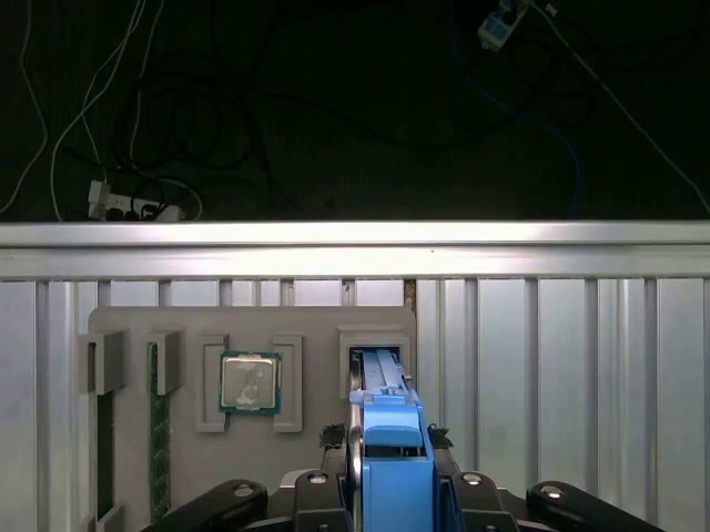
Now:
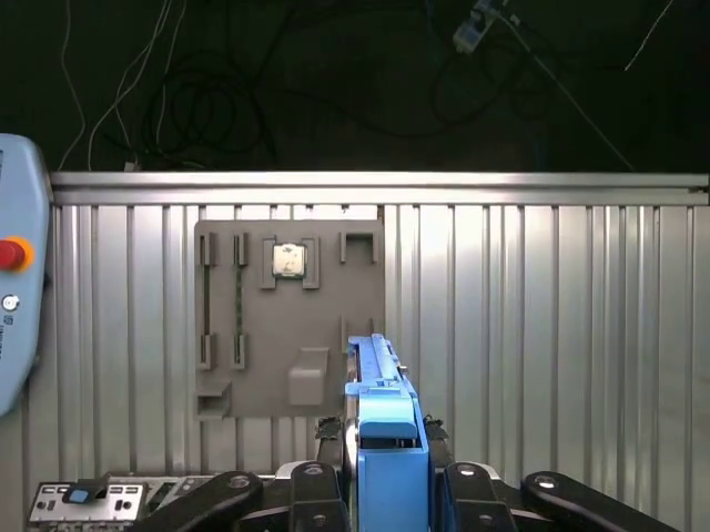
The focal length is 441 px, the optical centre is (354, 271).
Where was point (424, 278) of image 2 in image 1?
[483, 404]
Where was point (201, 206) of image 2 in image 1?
[102, 282]
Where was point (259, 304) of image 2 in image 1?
[198, 454]
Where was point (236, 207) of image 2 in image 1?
[163, 284]
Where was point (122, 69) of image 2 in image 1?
[91, 72]
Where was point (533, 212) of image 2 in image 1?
[669, 289]
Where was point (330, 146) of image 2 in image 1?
[332, 161]
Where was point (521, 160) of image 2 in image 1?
[560, 175]
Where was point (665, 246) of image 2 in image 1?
out of view
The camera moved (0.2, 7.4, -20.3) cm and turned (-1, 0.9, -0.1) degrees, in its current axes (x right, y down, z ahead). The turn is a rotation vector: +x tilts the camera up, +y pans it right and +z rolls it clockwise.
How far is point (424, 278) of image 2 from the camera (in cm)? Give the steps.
Match in image 1: (483, 404)
Lens distortion: small
Without the rotation = (483, 404) rotated by (1, -0.9, 0.1) degrees = (475, 395)
Shift in y = 395 - 278 = 117 px
Pixels from centre = 395 - 271 = 124 px
Depth = (focal length × move down - pixels from centre × move ahead) / shift = (441 × 7.4 - 124 × (-20.3)) / 117 = (3263.4 - (-2517.2)) / 117 = 5780.6 / 117 = 49.4 cm
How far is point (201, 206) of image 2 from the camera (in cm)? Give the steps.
Match in image 1: (102, 282)
Lens distortion: small
Without the rotation = (102, 282) rotated by (1, -0.9, 0.1) degrees = (93, 274)
Shift in x = 93 - 201 = -108 px
Pixels from centre = 93 - 354 = -261 px
Depth = (focal length × move right - pixels from centre × move ahead) / shift = (441 × 0.2 - (-261) × (-20.3)) / (-108) = (88.2 - 5298.3) / (-108) = -5210.1 / (-108) = 48.2 cm
